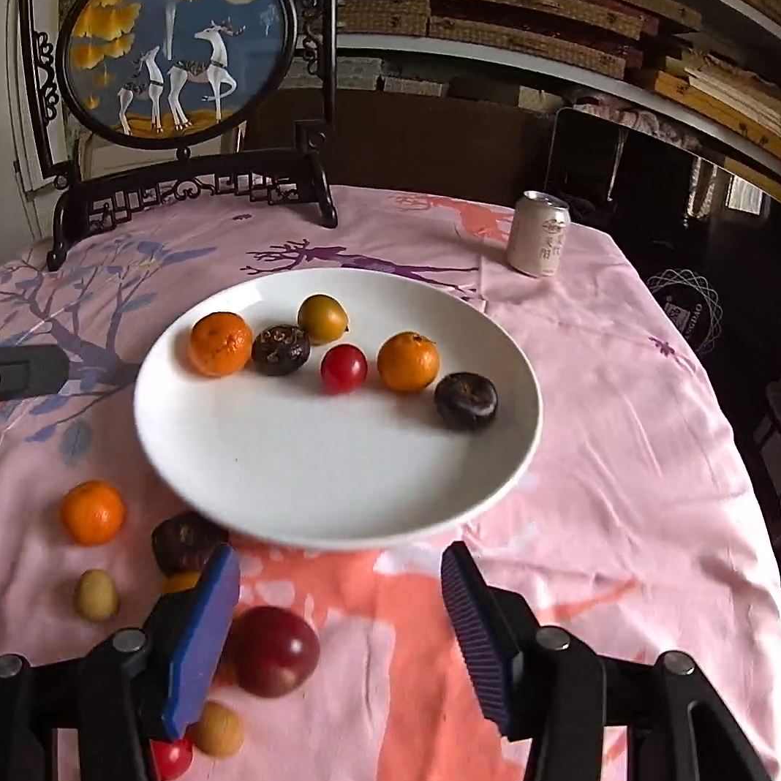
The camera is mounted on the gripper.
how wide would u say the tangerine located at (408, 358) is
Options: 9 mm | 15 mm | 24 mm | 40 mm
40 mm
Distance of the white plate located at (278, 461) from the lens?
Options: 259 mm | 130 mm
259 mm
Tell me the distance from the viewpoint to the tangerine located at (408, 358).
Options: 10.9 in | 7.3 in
10.9 in
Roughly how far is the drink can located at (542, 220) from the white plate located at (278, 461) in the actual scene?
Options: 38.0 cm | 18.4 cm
38.0 cm
